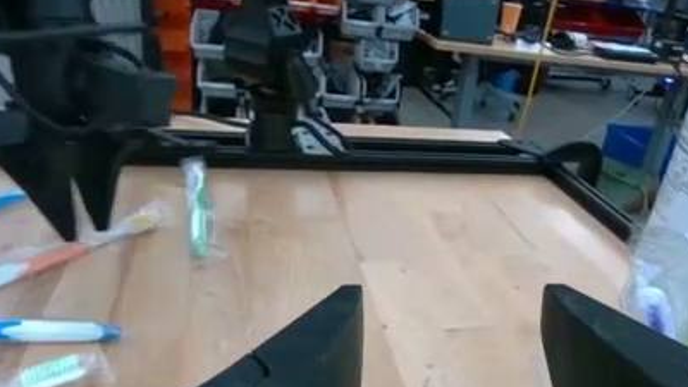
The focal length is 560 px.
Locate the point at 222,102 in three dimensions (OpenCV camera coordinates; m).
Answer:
(-0.508, -0.386, 2.434)

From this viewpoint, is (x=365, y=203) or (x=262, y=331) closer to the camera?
(x=262, y=331)

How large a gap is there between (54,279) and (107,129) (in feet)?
0.422

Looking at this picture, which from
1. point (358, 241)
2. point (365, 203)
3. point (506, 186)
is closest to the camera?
point (358, 241)

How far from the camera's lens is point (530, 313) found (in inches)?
17.54

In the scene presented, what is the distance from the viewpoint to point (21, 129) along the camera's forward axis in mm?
355

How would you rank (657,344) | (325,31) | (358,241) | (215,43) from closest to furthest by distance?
(657,344) < (358,241) < (325,31) < (215,43)

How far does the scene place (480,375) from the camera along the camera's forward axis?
373 millimetres

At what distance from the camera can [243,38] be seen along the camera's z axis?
59.8cm

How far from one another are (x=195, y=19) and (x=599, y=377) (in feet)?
8.508

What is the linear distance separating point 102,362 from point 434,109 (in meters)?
3.400

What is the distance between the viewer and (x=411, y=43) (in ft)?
7.916

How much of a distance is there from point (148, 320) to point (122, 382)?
0.201 feet

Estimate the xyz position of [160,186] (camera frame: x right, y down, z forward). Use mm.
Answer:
(-190, -7, 602)

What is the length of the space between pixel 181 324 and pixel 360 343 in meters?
0.333

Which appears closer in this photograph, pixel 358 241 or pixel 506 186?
pixel 358 241

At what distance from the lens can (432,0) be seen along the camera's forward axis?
2287 millimetres

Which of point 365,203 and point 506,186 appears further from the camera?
point 506,186

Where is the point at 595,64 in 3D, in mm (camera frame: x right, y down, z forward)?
(1098, -563, 2338)

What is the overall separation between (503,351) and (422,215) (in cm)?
22.0

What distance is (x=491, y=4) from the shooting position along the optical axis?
2.246 metres

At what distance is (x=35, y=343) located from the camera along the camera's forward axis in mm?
374

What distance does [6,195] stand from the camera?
537mm
